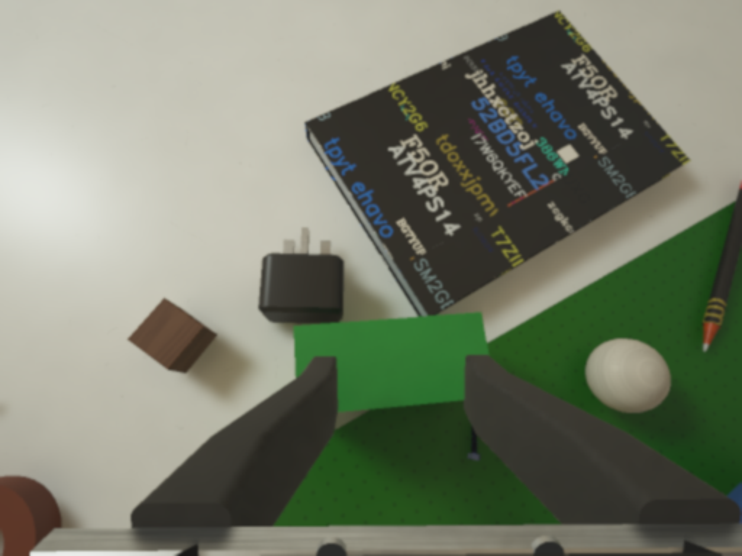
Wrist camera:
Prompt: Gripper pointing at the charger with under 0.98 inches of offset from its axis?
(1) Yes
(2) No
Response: 2

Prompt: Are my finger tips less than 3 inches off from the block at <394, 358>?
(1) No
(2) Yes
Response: 2

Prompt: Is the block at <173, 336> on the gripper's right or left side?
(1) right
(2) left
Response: 2

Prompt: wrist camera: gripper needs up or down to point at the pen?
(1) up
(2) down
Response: 1

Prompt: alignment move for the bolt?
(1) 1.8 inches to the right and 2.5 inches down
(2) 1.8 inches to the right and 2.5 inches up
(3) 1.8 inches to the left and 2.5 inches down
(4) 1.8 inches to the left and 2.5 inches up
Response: 1

